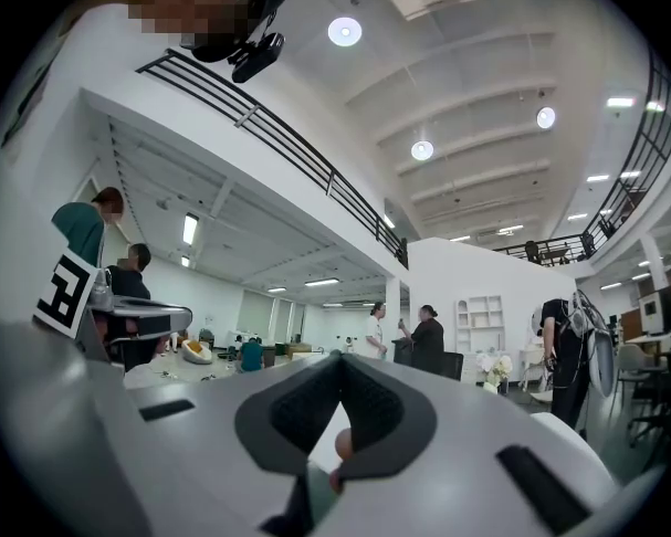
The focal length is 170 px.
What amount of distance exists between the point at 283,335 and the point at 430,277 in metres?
6.755

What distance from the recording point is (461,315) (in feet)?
10.357

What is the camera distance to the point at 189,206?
217.2cm

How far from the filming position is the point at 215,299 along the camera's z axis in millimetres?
5829

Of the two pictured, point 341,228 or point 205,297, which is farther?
point 205,297

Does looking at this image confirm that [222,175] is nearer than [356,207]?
Yes

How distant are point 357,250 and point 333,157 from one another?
217.1 cm

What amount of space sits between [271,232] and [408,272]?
3.664 metres

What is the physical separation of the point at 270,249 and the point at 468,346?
4.862 metres

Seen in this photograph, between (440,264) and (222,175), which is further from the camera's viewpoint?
(440,264)

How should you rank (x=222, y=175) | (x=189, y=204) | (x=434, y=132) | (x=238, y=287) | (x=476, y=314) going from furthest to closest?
(x=238, y=287), (x=434, y=132), (x=476, y=314), (x=189, y=204), (x=222, y=175)

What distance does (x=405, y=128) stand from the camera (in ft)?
12.788

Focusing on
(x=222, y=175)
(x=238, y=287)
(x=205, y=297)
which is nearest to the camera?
(x=222, y=175)

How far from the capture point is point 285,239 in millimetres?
3147

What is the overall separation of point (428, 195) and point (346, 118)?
167.66 inches

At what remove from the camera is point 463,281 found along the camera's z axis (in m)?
3.374

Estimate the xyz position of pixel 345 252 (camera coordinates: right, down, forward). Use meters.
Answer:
(0.179, -0.289, 2.998)

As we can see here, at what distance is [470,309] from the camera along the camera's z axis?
305.6cm

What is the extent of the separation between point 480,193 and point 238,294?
10957 mm

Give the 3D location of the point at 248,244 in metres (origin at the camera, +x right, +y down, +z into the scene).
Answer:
(-1.932, -0.533, 3.473)

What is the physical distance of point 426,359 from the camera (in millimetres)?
1359

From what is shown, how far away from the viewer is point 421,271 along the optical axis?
4.244m

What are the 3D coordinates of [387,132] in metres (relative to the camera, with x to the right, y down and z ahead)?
(1.523, -4.116, 4.122)
